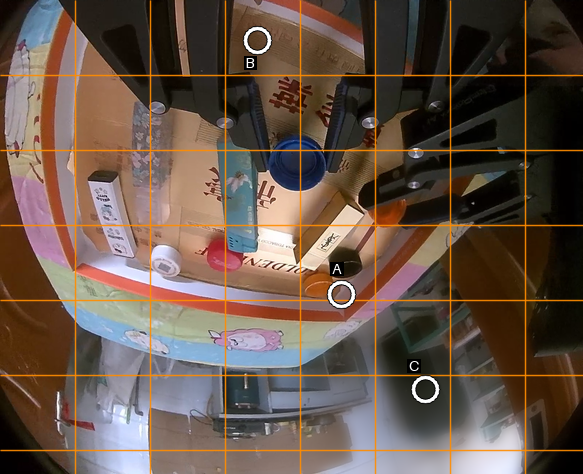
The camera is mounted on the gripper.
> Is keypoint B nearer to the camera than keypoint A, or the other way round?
Keypoint B.
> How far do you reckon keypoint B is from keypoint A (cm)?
roughly 25.3 centimeters
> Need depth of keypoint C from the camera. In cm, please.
Close to 160.5 centimeters.
